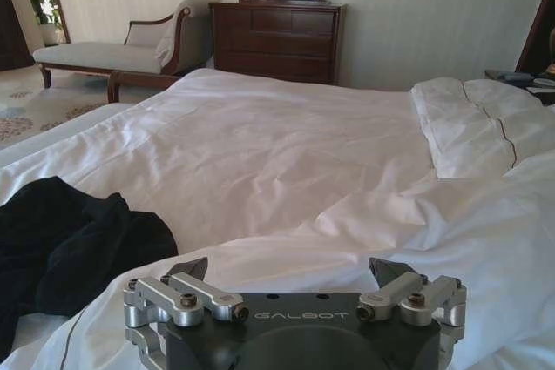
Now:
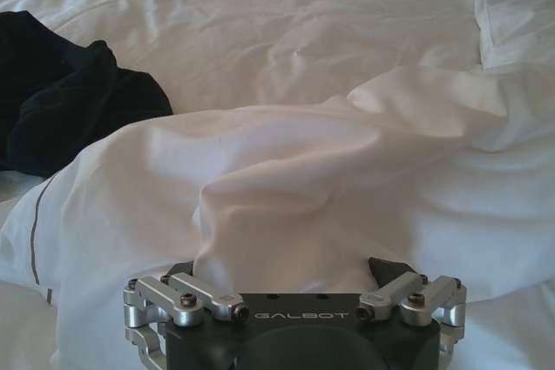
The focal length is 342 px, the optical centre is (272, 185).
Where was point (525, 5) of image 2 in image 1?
[458, 119]
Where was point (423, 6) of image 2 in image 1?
[378, 127]
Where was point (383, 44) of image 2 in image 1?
[350, 163]
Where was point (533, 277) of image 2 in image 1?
[486, 350]
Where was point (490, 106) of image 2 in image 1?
[413, 219]
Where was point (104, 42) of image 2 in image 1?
[118, 193]
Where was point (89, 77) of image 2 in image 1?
[106, 224]
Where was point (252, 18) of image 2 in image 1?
[237, 155]
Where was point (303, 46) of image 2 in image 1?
[282, 173]
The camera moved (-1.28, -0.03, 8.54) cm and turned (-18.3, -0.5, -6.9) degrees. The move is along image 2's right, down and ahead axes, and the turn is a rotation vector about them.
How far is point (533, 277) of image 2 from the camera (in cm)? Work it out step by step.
Match in image 1: (486, 350)
Lens distortion: small
With the camera's turn undone = (486, 350) rotated by (18.3, 0.5, 6.9) degrees = (455, 252)
Shift in x = 455 - 533 = -78 px
Pixels from centre = 455 - 272 = 183 px
Depth = (focal length * move right - pixels from centre * move ahead) / shift = (342 * (-1.28) - 183 * 8.54) / (-78) = (-437.76 - 1562.82) / (-78) = -2000.58 / (-78) = 25.6 cm
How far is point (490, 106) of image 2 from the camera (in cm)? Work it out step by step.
Match in image 1: (413, 219)
Lens distortion: small
With the camera's turn undone = (413, 219) rotated by (18.3, 0.5, 6.9) degrees = (420, 126)
Shift in x = 420 - 490 = -70 px
Pixels from centre = 420 - 272 = 148 px
Depth = (focal length * move right - pixels from centre * move ahead) / shift = (342 * (-1.28) - 148 * 8.54) / (-70) = (-437.76 - 1263.92) / (-70) = -1701.68 / (-70) = 24.3 cm
